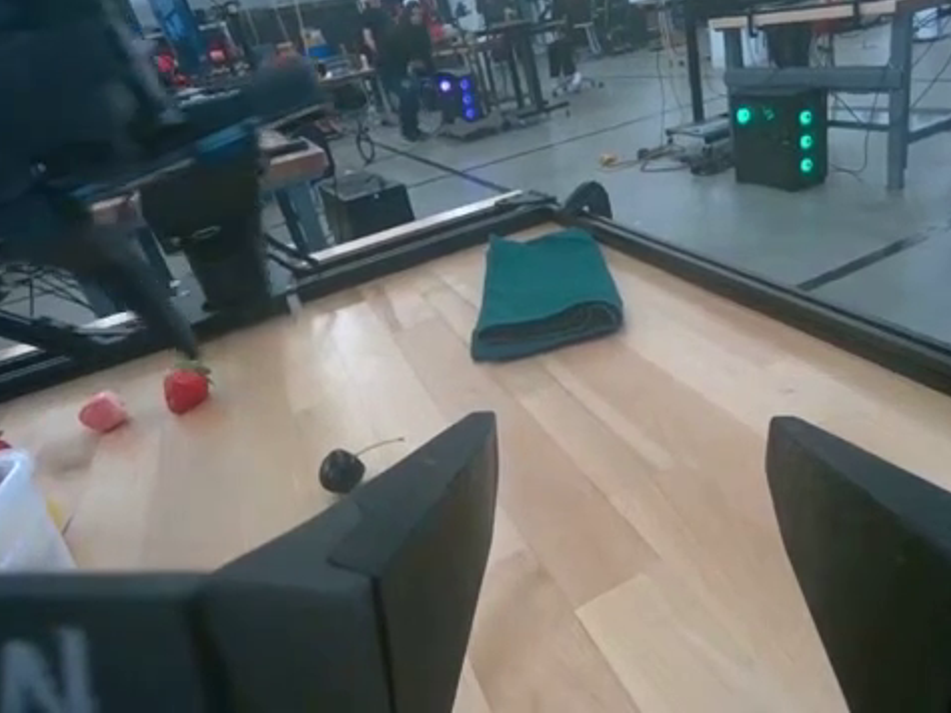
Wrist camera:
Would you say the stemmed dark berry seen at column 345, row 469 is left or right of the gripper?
Pretty sure it's left.
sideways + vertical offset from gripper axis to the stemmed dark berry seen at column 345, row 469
Move the gripper 145 mm to the left and 146 mm down.
